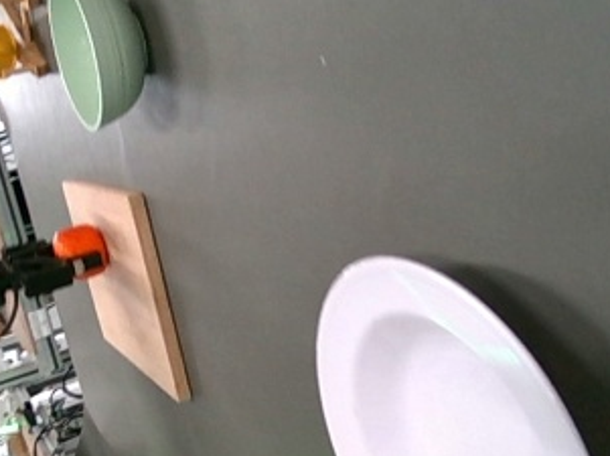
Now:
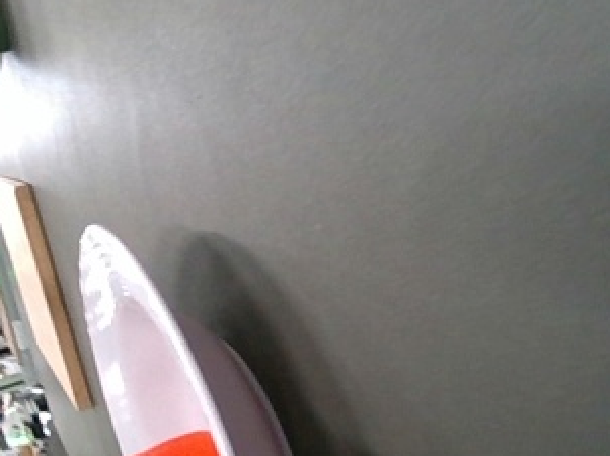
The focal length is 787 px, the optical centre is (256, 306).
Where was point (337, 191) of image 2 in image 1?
out of view
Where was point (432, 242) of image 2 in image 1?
out of view
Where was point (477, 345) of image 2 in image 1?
out of view
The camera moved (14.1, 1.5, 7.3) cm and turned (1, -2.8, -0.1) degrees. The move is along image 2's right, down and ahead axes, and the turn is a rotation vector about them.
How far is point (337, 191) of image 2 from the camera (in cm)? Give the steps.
In image 1: out of view, so can't triangulate
Estimated depth ≈ 18.8 cm
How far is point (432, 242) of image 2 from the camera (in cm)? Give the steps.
In image 1: out of view, so can't triangulate
Estimated depth ≈ 15.7 cm
